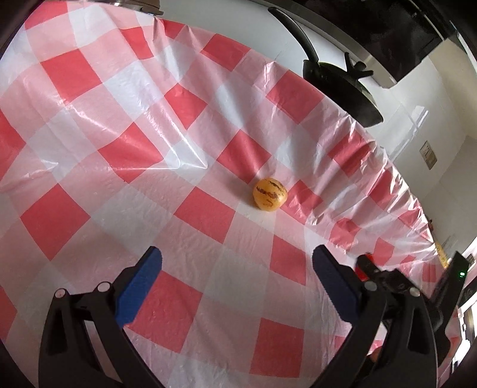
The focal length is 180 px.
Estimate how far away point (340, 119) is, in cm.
19.4
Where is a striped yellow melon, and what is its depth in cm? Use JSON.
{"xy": [270, 194], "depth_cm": 22.9}
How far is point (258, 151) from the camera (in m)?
0.246
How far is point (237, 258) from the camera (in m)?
0.174
